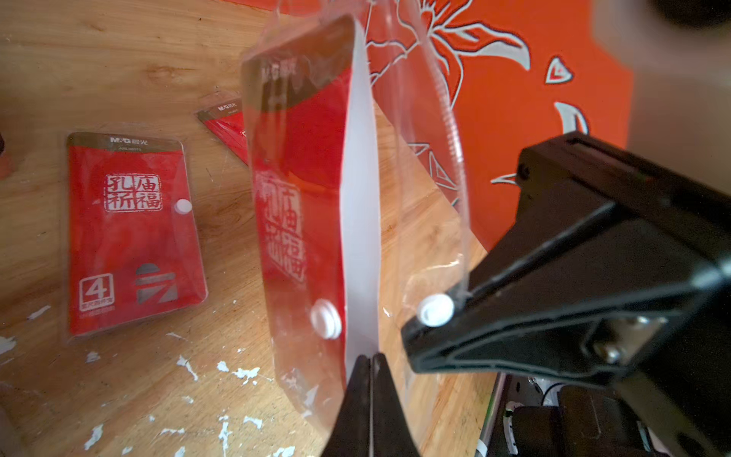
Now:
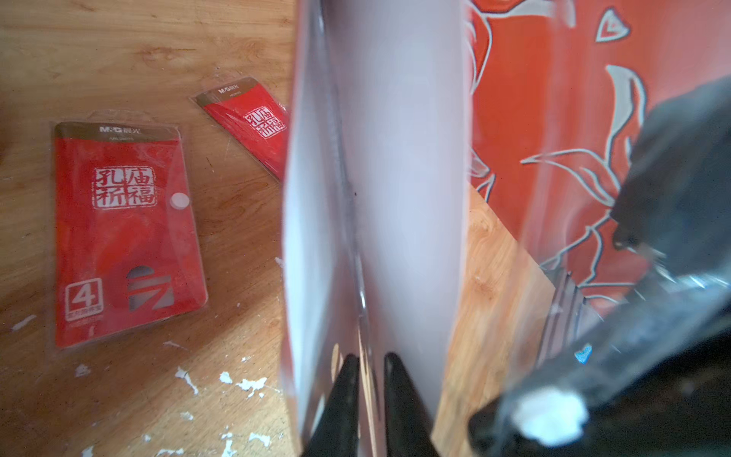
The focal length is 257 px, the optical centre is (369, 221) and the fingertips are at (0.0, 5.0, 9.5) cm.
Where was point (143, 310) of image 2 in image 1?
[150, 303]
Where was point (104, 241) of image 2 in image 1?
[115, 241]
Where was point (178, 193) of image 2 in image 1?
[182, 199]
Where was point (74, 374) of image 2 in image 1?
[86, 360]
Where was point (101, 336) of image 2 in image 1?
[111, 326]
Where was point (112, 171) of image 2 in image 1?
[122, 178]
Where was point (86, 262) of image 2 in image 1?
[98, 259]
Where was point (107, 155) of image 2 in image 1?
[117, 163]
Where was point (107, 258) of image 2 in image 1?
[117, 256]
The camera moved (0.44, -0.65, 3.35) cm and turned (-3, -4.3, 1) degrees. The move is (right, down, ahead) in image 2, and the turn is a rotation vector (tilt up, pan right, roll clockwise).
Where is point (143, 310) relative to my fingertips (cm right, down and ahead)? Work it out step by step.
In image 1: (150, 303)
Lens distortion: small
Corrected for the turn = (150, 303) rotated by (3, 4.3, -1) degrees = (185, 288)
Disparity in x = 185 − 143 = 42 px
Pixels from centre = 185 − 369 = -184 px
Depth = (focal length × move right − pixels from centre × move ahead) ÷ disparity = (257 × 0.44 − (-184) × 3.35) ÷ 42 = (113.08 − (-616.4)) ÷ 42 = 729.48 ÷ 42 = 17.4 cm
Right of the camera ≈ -15.4 cm
Down from the camera ≈ 5.7 cm
From the fingertips = (right, down, depth) − fingertips = (-15.4, 5.7, 17.4) − (0.0, 5.0, 9.5) = (-15.4, 0.7, 7.9) cm
Between the fingers? no
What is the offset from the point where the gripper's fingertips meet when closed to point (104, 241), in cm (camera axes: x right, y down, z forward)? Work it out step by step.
In image 1: (115, 241)
Lens distortion: small
Corrected for the turn = (115, 241) rotated by (3, 4.3, -1) degrees = (151, 231)
Disparity in x = 151 − 104 = 47 px
Pixels from centre = 151 − 369 = -218 px
Depth = (focal length × move right − pixels from centre × move ahead) ÷ disparity = (257 × 0.44 − (-218) × 3.35) ÷ 47 = (113.08 − (-730.3)) ÷ 47 = 843.38 ÷ 47 = 17.9 cm
Right of the camera ≈ -18.6 cm
Down from the camera ≈ 1.3 cm
From the fingertips = (right, down, depth) − fingertips = (-18.6, 1.3, 17.9) − (0.0, 5.0, 9.5) = (-18.6, -3.7, 8.4) cm
Between the fingers? no
